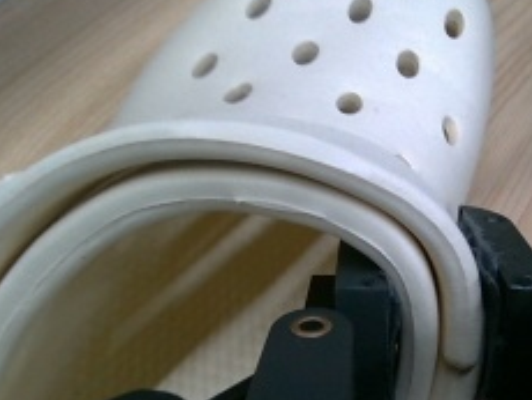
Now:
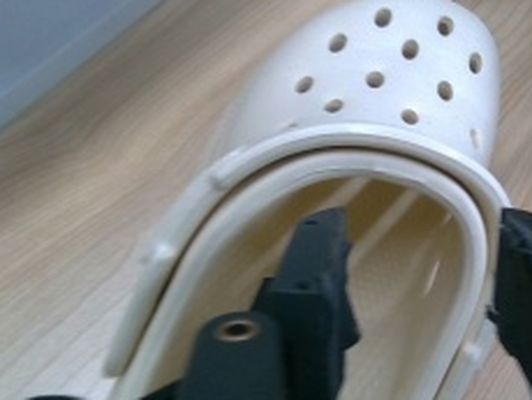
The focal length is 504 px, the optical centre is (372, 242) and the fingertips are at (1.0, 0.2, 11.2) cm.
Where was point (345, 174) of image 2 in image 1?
[193, 209]
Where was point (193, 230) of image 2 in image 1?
out of view
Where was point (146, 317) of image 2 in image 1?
out of view
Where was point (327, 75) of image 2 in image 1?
[238, 50]
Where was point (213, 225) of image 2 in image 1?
out of view
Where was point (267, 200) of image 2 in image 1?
[71, 255]
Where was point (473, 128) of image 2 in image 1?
[447, 115]
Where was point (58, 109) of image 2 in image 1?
out of view
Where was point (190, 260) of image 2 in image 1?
out of view
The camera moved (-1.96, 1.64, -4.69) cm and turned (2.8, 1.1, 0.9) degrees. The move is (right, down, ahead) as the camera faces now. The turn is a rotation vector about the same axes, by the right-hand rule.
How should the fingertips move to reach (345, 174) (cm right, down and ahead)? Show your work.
Same point in image 1: (193, 209)
Lens distortion: small
Corrected for the turn = (193, 209) rotated by (-2.8, -1.1, -0.9) degrees = (182, 236)
Parallax in x = 182 − 345 = -163 px
Pixels from centre = 182 − 372 = -190 px
Depth = (focal length × move right − pixels from centre × move ahead) ÷ parallax = (504 × (-1.96) − (-190) × (-4.69)) ÷ (-163) = (-987.84 − 891.1) ÷ (-163) = -1878.94 ÷ (-163) = 11.5 cm
Right of the camera = (x − centre x) × depth ÷ focal length = (345 − 372) × 11.5 ÷ 504 = -0.6 cm
Down from the camera = (y − centre y) × depth ÷ focal length = (174 − 242) × 11.5 ÷ 504 = -1.6 cm
From the fingertips = (right, down, depth) − fingertips = (-0.6, -1.6, 11.5) − (1.0, 0.2, 11.2) = (-1.6, -1.8, 0.3) cm
If I closed now, would that point be between the fingertips? maybe
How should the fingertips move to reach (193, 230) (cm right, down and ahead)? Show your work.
Same point in image 1: out of view, so can't triangulate
Depth by eye ≈ 11.9 cm
Right of the camera = (x − centre x) × depth ÷ focal length = (193 − 372) × 11.9 ÷ 504 = -4.2 cm
Down from the camera = (y − centre y) × depth ÷ focal length = (230 − 242) × 11.9 ÷ 504 = -0.3 cm
From the fingertips = (right, down, depth) − fingertips = (-4.2, -0.3, 11.9) − (1.0, 0.2, 11.2) = (-5.2, -0.5, 0.7) cm
If I closed now, would that point be between the fingertips? no
